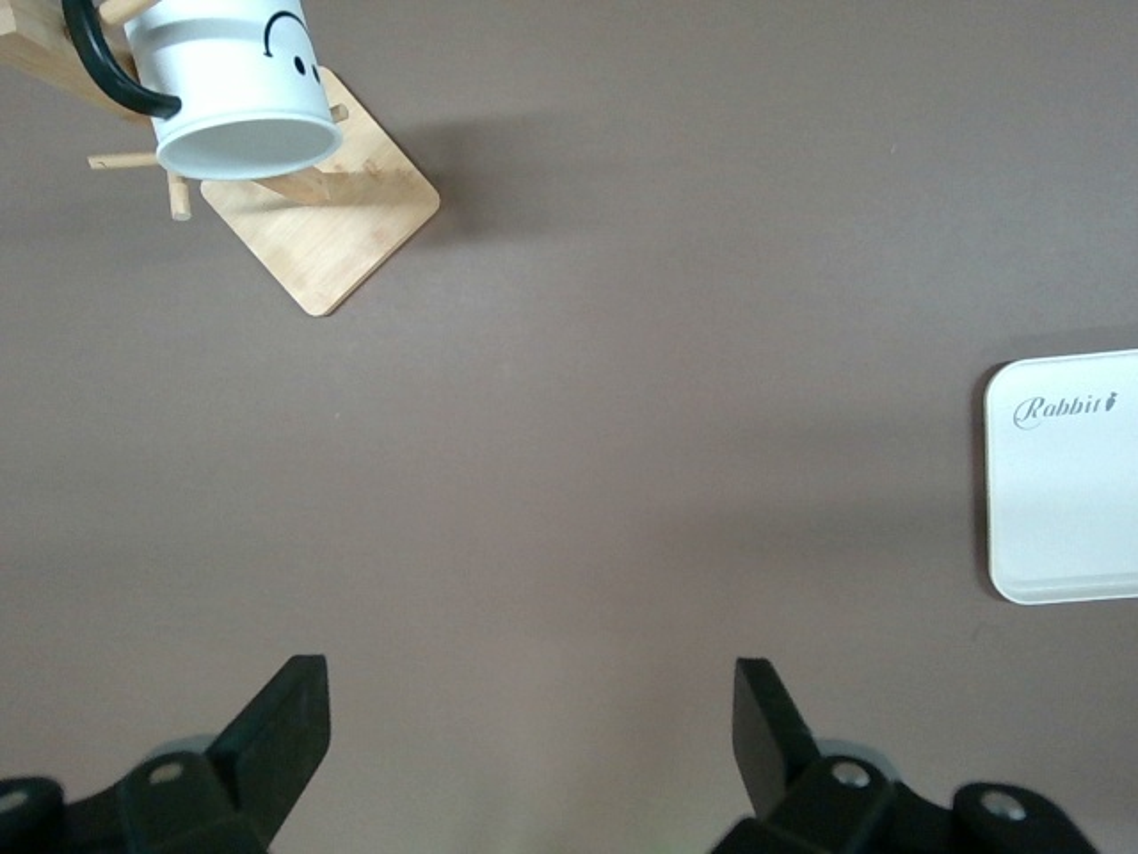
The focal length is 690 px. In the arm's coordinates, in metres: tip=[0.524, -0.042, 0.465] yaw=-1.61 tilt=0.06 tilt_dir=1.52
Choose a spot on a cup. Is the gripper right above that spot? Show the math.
Cup: pixel (233, 91)
Spot straight below the gripper: (594, 457)
Error right in the image ≈ -0.163 m
Error up in the image ≈ 0.216 m
Image right, in the arm's axes = (cos(yaw), sin(yaw)) = (cos(-1.61), sin(-1.61)) = (-0.039, -0.999)
Image up, in the arm's axes = (-sin(yaw), cos(yaw)) = (0.999, -0.039)
Move = error right × image right + error up × image up = -0.163 × (-0.039, -0.999) + 0.216 × (0.999, -0.039) = (0.222, 0.154) m
Target = tip + move = (0.524, -0.042) + (0.222, 0.154) = (0.746, 0.112) m
Distance to move = √(0.222² + 0.154²) = 0.270 m
Lined up (within 0.02 m)? 0.270 ≥ 0.02, so no
